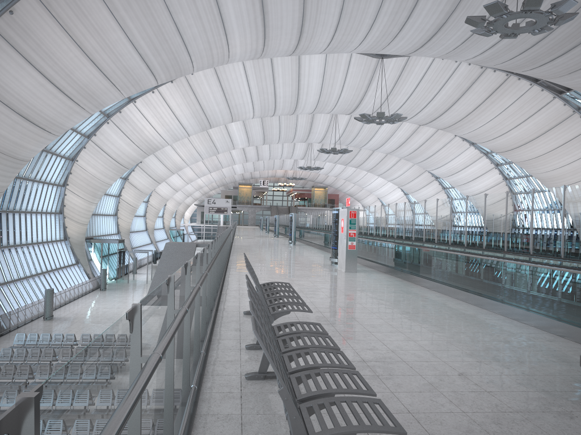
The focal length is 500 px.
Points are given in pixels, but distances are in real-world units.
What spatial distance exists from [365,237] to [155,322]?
20.0 meters

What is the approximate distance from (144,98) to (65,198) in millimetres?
10838

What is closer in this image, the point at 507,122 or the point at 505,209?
the point at 505,209

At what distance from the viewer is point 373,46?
2981 centimetres

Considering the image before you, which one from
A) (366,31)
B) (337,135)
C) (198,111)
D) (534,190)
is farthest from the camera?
(337,135)

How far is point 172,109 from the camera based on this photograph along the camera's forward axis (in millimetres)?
40378

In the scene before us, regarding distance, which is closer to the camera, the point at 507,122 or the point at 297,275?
the point at 297,275

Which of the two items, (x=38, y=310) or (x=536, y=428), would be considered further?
(x=38, y=310)

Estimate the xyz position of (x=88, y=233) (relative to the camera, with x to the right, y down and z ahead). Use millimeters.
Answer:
(-19701, 1579, 49144)

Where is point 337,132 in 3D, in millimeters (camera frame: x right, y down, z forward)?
(5761, -10439, 61925)

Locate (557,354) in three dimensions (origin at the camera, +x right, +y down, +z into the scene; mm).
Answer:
(2975, 1534, 5608)

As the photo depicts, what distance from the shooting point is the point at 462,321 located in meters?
7.41

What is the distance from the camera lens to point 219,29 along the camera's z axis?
24741 mm

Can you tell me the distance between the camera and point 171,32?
23.8 meters

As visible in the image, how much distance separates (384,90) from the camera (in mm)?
42540

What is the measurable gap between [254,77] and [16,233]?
808 inches

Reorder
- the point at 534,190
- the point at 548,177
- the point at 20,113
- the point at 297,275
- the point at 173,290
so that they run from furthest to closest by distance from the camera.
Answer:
the point at 548,177 > the point at 20,113 > the point at 297,275 > the point at 534,190 > the point at 173,290

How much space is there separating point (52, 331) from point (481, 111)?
37.3m

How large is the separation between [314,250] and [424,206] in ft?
32.8

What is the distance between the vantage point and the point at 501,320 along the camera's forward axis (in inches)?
298

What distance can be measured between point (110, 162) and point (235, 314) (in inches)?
1495

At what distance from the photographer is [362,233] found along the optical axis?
23.5 meters

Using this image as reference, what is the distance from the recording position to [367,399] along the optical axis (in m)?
2.67
